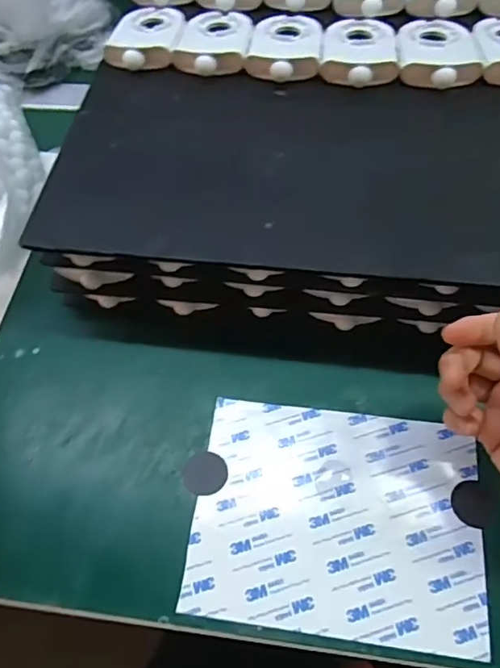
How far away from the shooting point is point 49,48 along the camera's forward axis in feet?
1.90

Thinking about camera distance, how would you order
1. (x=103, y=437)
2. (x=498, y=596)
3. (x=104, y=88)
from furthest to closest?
(x=104, y=88)
(x=103, y=437)
(x=498, y=596)

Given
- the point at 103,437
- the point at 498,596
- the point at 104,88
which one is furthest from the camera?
the point at 104,88

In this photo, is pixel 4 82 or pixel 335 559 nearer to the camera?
pixel 335 559

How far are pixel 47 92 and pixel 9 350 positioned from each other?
0.34 meters

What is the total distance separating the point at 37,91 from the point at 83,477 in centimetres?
44.6

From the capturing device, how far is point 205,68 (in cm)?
42.6

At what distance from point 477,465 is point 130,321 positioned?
0.876 ft

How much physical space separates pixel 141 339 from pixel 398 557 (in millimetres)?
234

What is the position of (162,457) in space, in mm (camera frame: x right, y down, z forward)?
(-59, 83, 359)

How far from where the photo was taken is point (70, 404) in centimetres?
38.4

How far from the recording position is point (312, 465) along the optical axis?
34.9 centimetres

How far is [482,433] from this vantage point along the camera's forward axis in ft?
1.06

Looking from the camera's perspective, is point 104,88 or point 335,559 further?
point 104,88

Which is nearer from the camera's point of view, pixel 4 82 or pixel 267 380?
pixel 267 380

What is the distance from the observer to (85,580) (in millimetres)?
323

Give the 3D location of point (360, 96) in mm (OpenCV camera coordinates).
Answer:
(86, -185, 419)

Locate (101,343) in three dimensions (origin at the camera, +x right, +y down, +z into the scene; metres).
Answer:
(-0.115, 0.007, 0.412)

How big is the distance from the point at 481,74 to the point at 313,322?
227mm

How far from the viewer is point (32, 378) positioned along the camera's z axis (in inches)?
15.61

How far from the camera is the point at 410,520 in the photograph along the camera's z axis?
330 mm

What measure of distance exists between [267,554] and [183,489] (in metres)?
0.07

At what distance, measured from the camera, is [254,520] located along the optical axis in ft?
1.09
